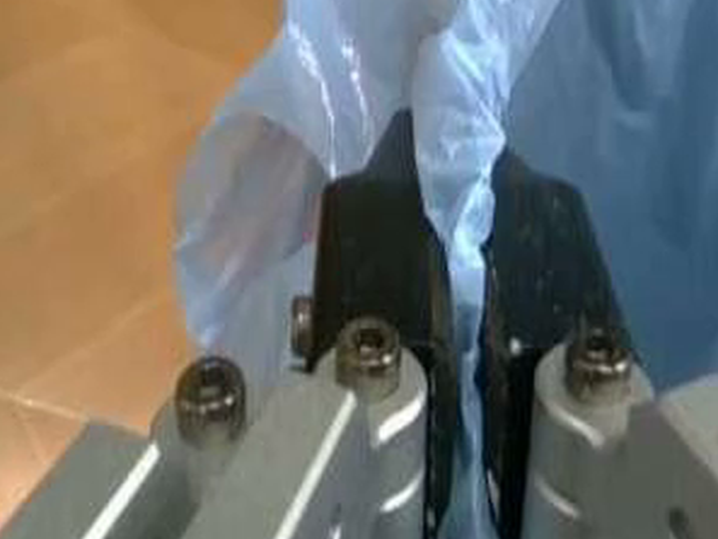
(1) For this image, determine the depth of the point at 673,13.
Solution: around 0.175 meters
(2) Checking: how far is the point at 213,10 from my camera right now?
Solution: around 1.083 meters
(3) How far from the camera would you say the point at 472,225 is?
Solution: around 0.101 meters
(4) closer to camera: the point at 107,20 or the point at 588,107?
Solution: the point at 588,107
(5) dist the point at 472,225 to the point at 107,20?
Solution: around 1.017 meters
